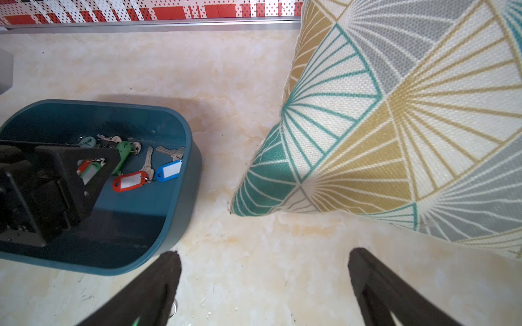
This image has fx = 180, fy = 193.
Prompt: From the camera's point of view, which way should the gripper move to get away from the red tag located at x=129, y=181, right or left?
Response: right

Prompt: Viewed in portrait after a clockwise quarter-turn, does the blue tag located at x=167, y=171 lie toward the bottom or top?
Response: top

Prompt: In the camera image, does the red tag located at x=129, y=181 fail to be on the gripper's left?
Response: no

